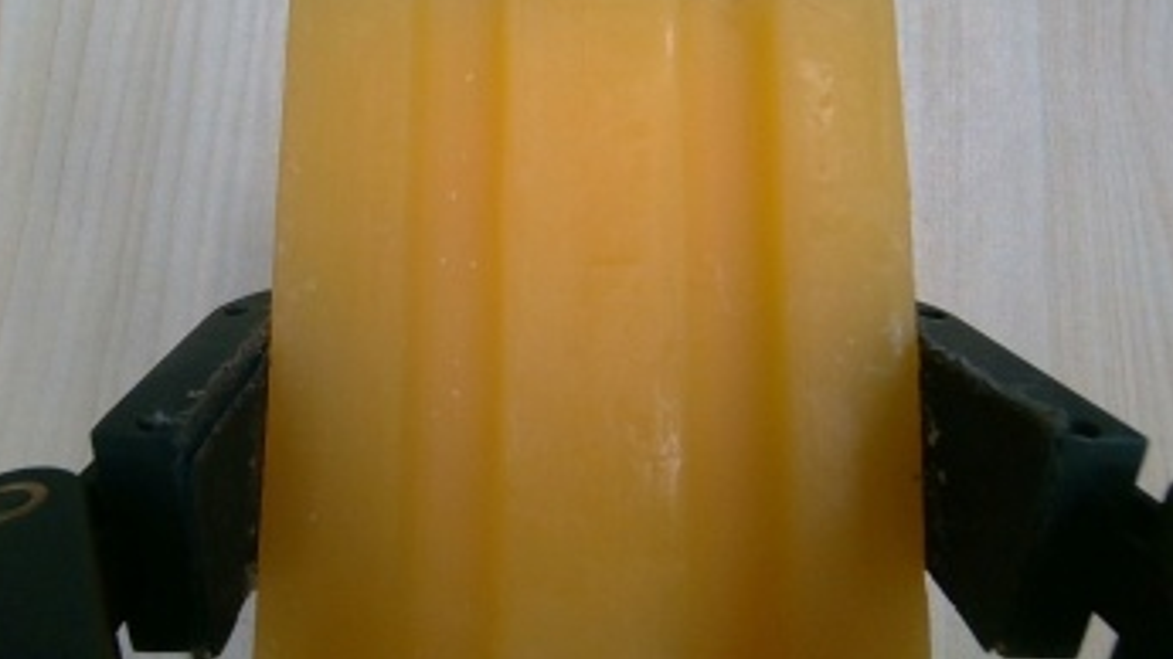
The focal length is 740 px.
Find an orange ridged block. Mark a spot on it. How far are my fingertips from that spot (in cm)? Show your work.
Where the fingertips would meet: pixel (569, 334), depth ≈ 11.4 cm
Orange ridged block: pixel (593, 501), depth ≈ 7.1 cm
Ahead = object depth − fingertip depth = 7.1 − 11.4 = -4.3 cm
Right of the fingertips ≈ -0.1 cm
Down from the fingertips ≈ 1.3 cm
Total distance = √(ahead² + right² + down²) = √((-4.3)² + (-0.1)² + 1.3²) = 4.5 cm
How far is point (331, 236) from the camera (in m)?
0.07
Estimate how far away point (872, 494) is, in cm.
7.3
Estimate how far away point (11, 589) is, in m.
0.05
